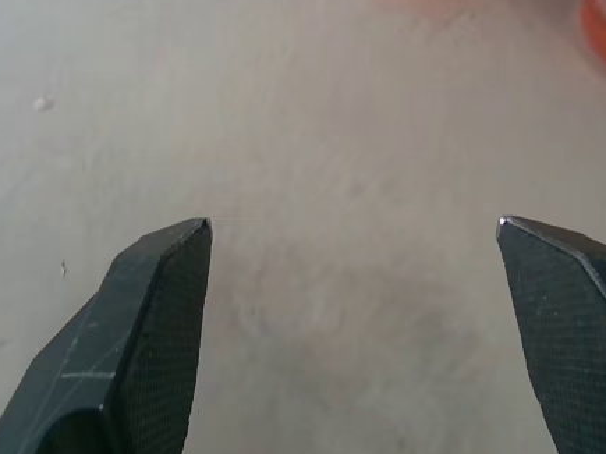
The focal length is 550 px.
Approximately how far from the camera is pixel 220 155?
15.6cm

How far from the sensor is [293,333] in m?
0.13

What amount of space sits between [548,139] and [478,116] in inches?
0.83

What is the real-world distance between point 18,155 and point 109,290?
0.354 ft

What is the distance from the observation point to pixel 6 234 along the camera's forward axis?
0.476ft

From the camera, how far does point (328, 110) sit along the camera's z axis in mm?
164

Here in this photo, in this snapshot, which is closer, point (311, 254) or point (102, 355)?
point (102, 355)

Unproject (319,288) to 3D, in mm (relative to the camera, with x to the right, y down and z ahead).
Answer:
(4, 15, 136)

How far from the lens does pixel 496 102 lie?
16.5 centimetres

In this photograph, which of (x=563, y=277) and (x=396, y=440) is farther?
(x=396, y=440)

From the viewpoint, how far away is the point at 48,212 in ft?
0.49

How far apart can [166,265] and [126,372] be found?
0.74 inches

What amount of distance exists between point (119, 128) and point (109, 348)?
112 mm

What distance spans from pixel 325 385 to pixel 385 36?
0.12m

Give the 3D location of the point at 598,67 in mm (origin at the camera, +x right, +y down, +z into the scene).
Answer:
(94, -51, 172)

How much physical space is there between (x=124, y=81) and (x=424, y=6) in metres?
0.10

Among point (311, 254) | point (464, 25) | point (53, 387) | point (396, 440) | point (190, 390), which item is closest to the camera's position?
point (53, 387)

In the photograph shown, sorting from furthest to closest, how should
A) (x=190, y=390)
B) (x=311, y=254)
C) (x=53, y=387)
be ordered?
(x=311, y=254) > (x=190, y=390) > (x=53, y=387)

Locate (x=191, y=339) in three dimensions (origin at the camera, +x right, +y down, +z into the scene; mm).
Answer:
(-17, 17, 86)

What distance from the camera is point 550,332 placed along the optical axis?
3.23 inches

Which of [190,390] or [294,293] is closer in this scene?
[190,390]

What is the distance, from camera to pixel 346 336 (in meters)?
0.13

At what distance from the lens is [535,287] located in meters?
0.09
